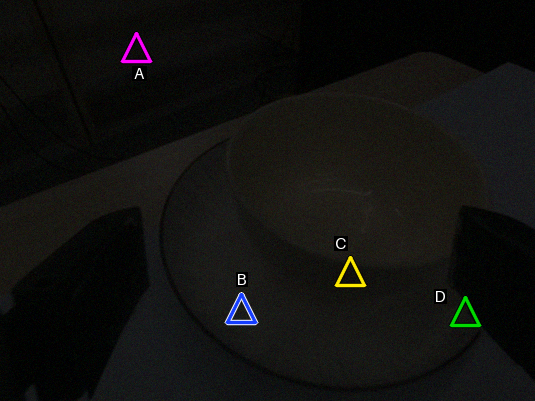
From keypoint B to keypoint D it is 0.11 meters.
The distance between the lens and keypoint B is 0.19 meters.
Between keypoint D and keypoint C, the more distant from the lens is keypoint D.
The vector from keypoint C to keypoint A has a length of 1.33 meters.
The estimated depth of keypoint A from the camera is 1.24 meters.
